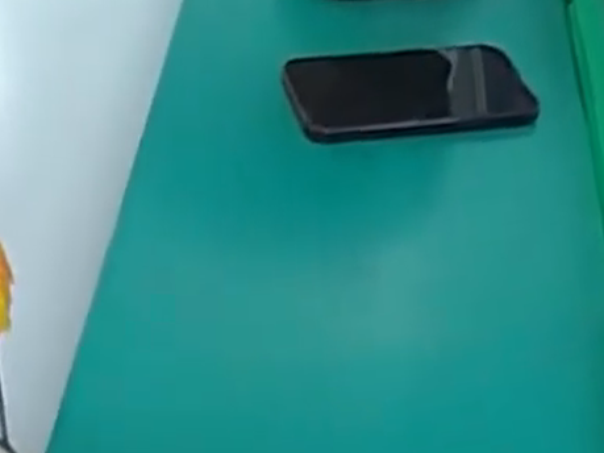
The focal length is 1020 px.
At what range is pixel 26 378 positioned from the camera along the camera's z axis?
8.205 feet

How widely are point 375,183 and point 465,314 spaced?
116 millimetres

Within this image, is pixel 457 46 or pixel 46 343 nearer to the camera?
pixel 457 46

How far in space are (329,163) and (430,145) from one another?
0.09 meters

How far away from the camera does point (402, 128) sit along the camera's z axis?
634 millimetres

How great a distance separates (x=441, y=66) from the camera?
2.244 ft

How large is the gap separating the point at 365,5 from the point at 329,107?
3.30 inches

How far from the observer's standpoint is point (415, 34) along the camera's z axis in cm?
70.1

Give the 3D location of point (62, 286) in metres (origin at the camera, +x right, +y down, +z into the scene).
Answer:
(-0.576, 0.144, 2.446)

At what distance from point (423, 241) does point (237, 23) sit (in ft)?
0.76

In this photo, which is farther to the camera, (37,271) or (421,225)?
(37,271)

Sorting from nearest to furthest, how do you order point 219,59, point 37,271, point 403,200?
1. point 403,200
2. point 219,59
3. point 37,271

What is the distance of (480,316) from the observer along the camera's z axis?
0.69 metres

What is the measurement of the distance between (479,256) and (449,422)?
0.12 meters

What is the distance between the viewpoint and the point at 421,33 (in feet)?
2.31

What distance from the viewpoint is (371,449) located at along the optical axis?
0.72 metres

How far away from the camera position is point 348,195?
754 millimetres

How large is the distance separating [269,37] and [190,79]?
0.267 feet

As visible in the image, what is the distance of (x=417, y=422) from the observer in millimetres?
710

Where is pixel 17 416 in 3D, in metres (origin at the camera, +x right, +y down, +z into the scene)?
(-0.699, 0.468, 2.499)

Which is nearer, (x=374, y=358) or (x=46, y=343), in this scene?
(x=374, y=358)

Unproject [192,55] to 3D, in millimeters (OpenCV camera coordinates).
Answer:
(-89, -138, 828)

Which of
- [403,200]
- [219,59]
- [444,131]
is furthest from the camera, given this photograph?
[219,59]
